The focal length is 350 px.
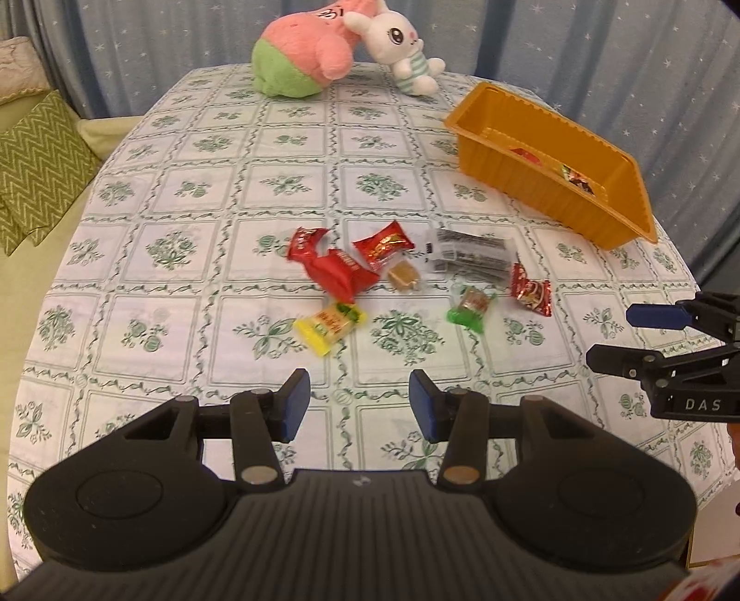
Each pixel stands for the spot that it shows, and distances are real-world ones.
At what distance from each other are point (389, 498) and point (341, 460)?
156 millimetres

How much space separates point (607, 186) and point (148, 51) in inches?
46.84

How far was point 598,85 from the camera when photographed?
24.17 inches

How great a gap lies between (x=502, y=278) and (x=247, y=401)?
256 mm

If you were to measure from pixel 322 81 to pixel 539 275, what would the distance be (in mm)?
388

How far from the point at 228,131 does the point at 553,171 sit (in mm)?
446

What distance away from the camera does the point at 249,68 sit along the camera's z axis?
55.4cm

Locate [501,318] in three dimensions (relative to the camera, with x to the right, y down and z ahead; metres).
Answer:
(0.115, 0.021, 0.266)

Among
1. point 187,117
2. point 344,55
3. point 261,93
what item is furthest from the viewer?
point 261,93

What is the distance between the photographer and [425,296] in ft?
0.895

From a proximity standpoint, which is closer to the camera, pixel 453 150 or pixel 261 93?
pixel 453 150

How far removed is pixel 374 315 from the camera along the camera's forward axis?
25.8 centimetres

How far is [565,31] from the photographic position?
1.721ft

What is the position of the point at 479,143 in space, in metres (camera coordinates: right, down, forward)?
(0.118, -0.150, 0.308)

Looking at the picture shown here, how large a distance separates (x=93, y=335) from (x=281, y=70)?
40.5 centimetres

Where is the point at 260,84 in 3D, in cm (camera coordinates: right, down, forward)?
(-15.5, -31.8, 44.4)

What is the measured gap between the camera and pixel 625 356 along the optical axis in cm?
16.2

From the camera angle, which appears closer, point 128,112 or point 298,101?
point 298,101

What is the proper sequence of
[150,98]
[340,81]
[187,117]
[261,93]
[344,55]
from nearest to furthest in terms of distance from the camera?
1. [344,55]
2. [187,117]
3. [261,93]
4. [340,81]
5. [150,98]

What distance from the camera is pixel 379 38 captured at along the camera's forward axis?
1.338ft

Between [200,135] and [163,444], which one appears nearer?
[163,444]

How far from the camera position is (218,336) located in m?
0.234

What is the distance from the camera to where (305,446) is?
0.197 metres
